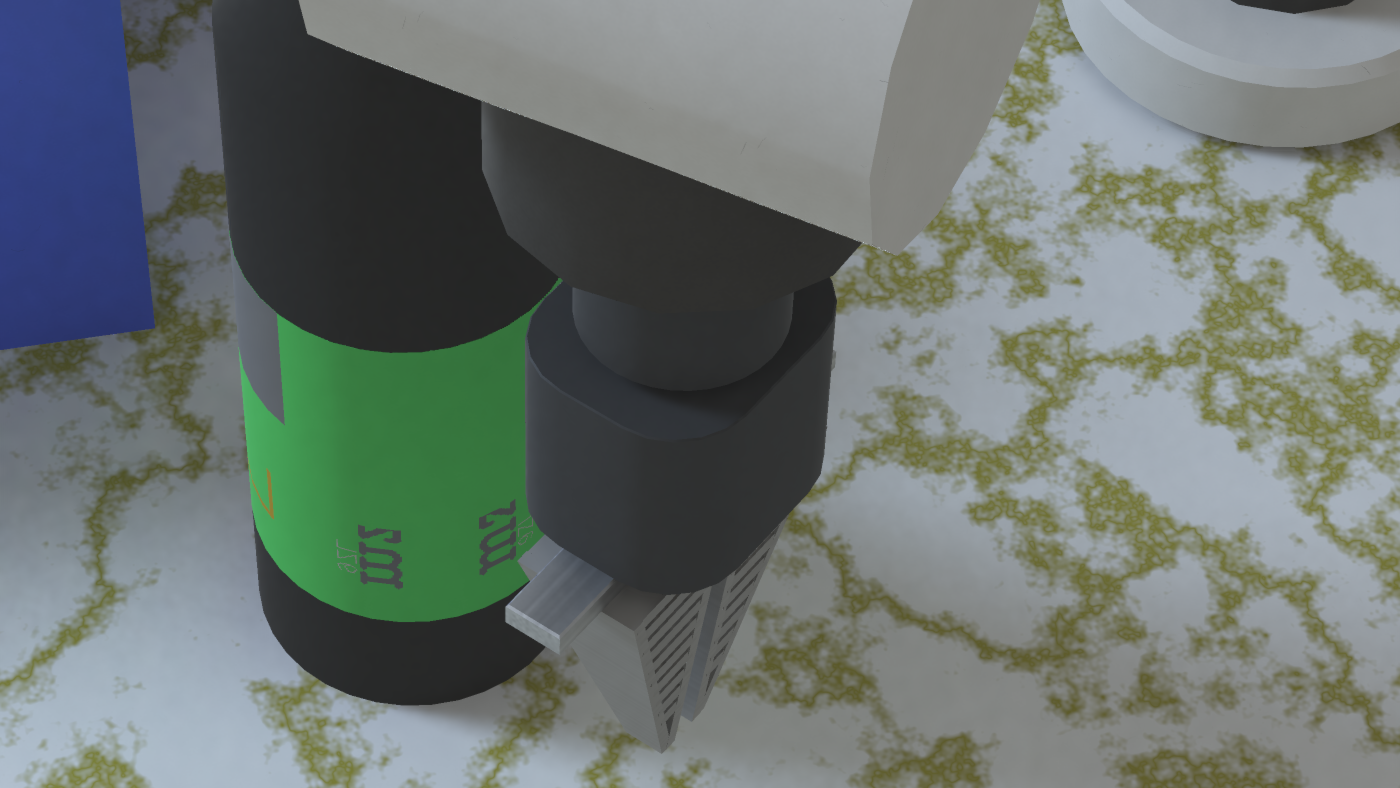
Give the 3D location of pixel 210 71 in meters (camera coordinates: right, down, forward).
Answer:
(-0.151, -0.100, 1.313)

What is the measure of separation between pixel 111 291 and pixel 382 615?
156mm

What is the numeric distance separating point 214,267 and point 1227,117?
31.0cm

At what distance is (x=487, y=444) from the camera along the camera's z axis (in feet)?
3.566

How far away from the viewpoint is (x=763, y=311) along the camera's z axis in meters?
0.799

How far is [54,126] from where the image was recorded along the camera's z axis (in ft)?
3.849

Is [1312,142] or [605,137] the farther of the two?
[1312,142]

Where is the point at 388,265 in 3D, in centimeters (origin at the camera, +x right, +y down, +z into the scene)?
(-7.5, -3.1, 102.2)

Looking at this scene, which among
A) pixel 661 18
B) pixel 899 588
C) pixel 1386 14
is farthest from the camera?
pixel 1386 14

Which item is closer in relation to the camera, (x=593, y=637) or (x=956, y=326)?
(x=593, y=637)

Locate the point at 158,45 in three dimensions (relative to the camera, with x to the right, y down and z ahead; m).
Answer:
(-0.168, -0.108, 1.319)

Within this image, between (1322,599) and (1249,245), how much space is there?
0.430 ft

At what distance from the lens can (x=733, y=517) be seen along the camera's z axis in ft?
2.718

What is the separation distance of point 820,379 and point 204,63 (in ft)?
1.720

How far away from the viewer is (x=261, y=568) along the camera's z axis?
1.169 m

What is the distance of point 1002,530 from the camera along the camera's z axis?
1214mm

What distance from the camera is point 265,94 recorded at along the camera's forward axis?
99.3 cm

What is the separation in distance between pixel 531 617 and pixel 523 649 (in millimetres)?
339

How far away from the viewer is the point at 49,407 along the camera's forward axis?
1.230 m

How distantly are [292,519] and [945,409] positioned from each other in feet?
0.711

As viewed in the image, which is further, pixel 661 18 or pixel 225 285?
pixel 225 285

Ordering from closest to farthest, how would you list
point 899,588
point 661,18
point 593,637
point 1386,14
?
point 661,18
point 593,637
point 899,588
point 1386,14

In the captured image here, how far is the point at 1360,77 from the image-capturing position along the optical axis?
4.213ft
